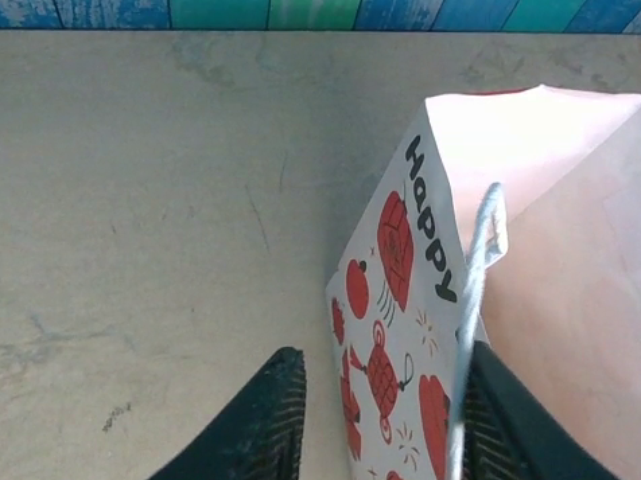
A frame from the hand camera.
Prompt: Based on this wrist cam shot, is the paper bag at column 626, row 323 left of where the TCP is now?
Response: No

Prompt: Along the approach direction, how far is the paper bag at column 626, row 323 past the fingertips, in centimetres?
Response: 12.8 cm

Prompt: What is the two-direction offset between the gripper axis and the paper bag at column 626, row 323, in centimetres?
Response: Right 11.9 cm, then down 10.2 cm

